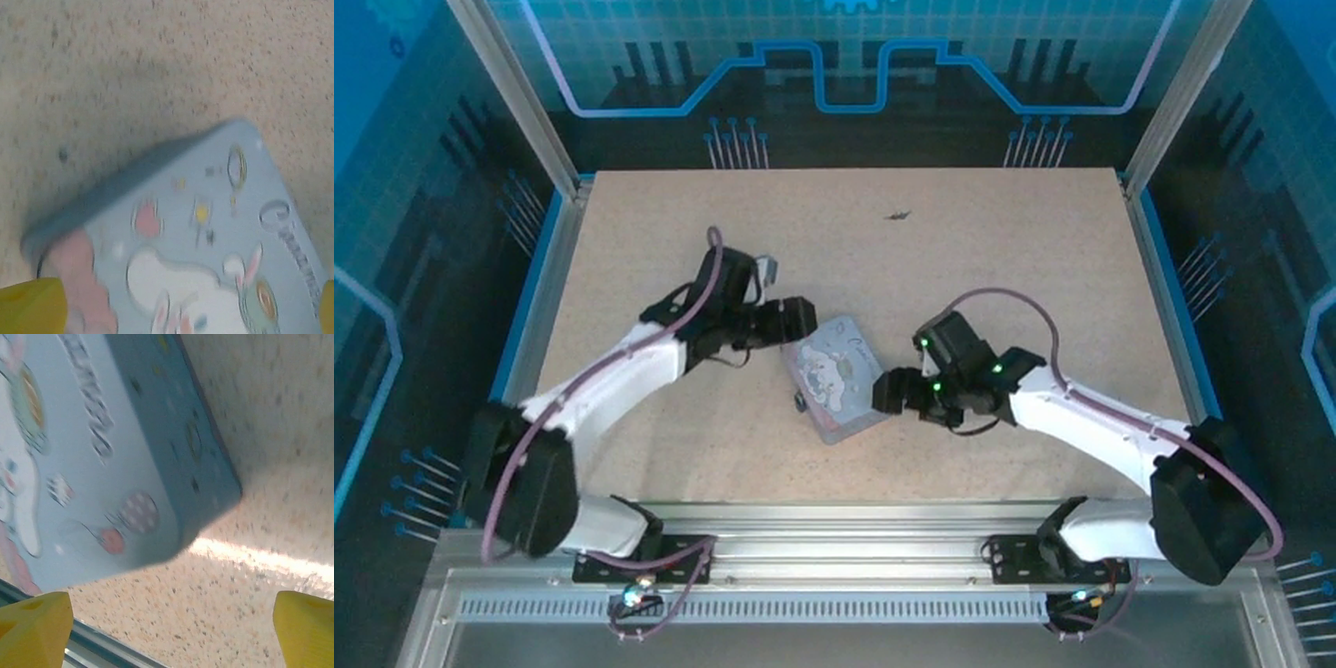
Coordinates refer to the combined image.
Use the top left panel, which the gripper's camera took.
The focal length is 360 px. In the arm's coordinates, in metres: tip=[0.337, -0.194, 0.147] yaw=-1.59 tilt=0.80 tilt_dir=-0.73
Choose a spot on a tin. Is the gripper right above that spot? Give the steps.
Tin: at (206, 268)
Where the gripper would land: (109, 264)
Error right in the picture ~ 0.048 m
Error up in the picture ~ -0.005 m
Picture right, in the arm's axes = (cos(yaw), sin(yaw)) = (cos(-1.59), sin(-1.59)) = (-0.019, -1.000)
Picture up, in the arm's axes = (-sin(yaw), cos(yaw)) = (1.000, -0.019)
Move = error right * picture right + error up * picture up = 0.048 * (-0.019, -1.000) + (-0.005) * (1.000, -0.019) = (-0.006, -0.048) m
New position = tip + move = (0.337, -0.194) + (-0.006, -0.048) = (0.331, -0.242) m
Distance to move = sqrt((-0.006)**2 + (-0.048)**2) = 0.048 m
Lined up (within 0.02 m)? 0.048 >= 0.02, so no
